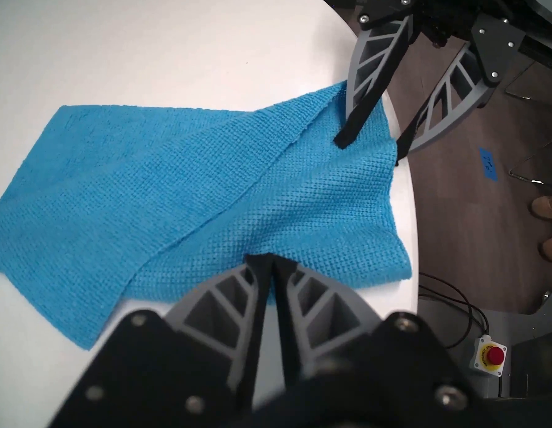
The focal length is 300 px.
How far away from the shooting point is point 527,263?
86.1 centimetres

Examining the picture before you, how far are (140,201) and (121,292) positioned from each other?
48mm

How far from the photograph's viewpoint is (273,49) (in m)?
0.222

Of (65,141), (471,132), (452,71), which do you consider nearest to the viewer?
(452,71)

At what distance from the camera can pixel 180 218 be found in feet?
0.491

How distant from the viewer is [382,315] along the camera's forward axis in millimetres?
130

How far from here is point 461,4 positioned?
13.6 cm

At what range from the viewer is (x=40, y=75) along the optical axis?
0.228 meters

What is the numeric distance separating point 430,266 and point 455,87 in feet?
2.800

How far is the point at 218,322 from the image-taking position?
91mm

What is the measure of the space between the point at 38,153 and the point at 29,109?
6.1 cm

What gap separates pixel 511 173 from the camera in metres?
1.031

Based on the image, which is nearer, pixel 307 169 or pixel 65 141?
pixel 307 169

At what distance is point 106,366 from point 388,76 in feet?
0.585

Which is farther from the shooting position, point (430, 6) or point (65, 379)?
point (430, 6)

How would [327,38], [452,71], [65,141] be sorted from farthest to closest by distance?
[327,38]
[65,141]
[452,71]

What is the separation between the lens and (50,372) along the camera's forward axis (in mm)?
116

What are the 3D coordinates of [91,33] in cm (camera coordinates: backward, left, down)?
(-25.8, 18.5, -17.8)

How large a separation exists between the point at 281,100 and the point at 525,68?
74.44 inches

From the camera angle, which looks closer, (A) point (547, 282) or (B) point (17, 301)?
(B) point (17, 301)

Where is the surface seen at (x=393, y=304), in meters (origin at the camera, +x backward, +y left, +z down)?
(-0.132, -0.052, 0.040)

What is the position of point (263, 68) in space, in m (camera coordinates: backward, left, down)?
(-0.210, 0.009, -0.106)

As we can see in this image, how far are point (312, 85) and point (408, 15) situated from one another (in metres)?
0.073
